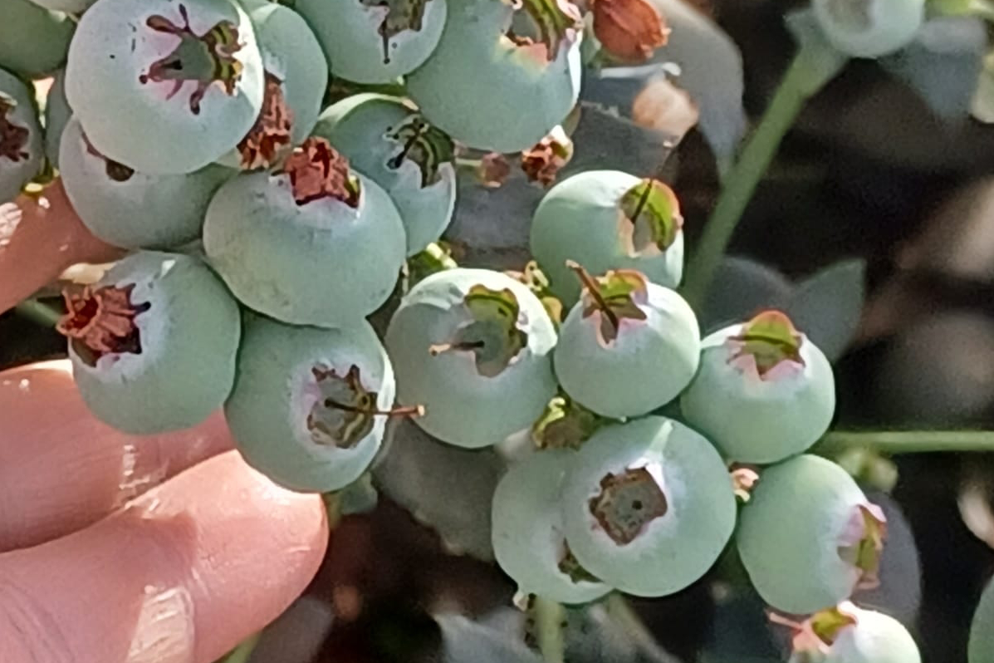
To fit around the pale green berry near (x=154, y=343), the fingers should spread 1.5 cm.
The pale green berry near (x=154, y=343) sits 20.6 cm from the camera.
